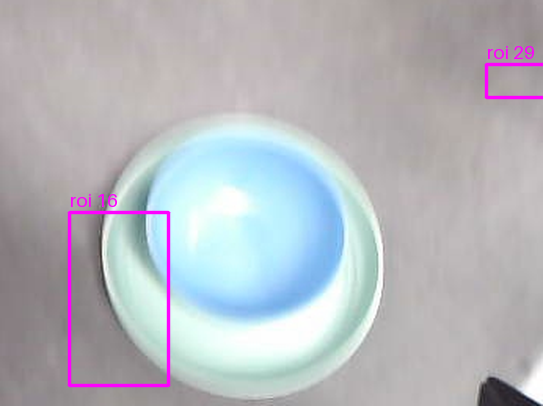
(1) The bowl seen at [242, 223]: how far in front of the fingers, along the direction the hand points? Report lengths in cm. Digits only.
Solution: 39.9
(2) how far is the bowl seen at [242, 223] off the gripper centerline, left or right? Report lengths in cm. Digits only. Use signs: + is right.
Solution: 0.5
